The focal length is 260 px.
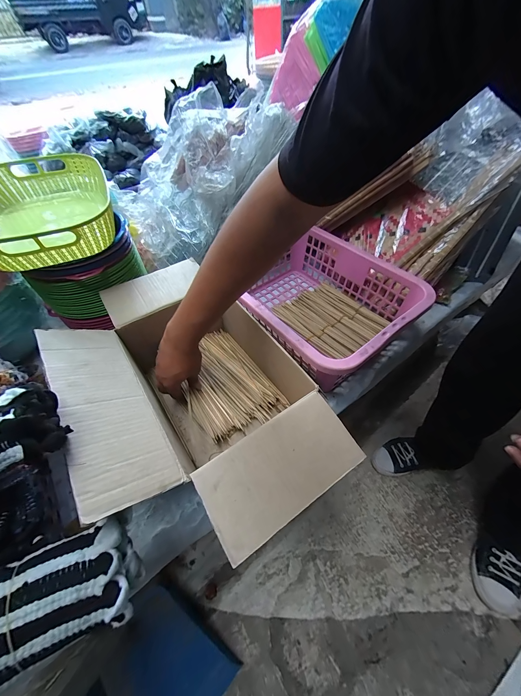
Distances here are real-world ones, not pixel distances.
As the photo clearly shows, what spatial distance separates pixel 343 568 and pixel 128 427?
2.371 ft

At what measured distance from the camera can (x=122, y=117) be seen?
2.477 ft

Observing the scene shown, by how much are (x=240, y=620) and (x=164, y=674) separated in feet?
0.589

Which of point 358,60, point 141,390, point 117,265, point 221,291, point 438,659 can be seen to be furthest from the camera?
point 438,659

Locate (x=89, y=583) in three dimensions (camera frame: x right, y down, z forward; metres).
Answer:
(-0.154, 0.212, 0.233)

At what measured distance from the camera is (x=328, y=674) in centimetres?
57.3

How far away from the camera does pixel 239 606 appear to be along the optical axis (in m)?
0.658

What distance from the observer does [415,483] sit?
0.791 metres

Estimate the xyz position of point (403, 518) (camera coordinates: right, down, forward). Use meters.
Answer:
(0.408, 0.487, 0.740)

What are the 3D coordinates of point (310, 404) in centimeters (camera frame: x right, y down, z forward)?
(7.1, 7.9, 36.5)

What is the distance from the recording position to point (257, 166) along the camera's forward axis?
62.4cm

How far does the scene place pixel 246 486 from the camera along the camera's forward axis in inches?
12.10

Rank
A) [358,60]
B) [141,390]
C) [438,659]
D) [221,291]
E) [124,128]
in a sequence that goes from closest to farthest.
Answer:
[358,60] → [221,291] → [141,390] → [438,659] → [124,128]

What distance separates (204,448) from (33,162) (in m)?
0.656

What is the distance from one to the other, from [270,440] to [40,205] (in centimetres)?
67.6

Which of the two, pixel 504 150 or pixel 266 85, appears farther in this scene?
pixel 266 85

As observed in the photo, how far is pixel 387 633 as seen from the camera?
1.990ft

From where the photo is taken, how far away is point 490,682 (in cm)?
54.7

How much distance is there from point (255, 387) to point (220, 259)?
0.875 ft

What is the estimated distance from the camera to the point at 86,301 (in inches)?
20.32

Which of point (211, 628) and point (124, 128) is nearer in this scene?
point (211, 628)

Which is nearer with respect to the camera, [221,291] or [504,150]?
[221,291]

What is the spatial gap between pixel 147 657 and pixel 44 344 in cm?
71.0
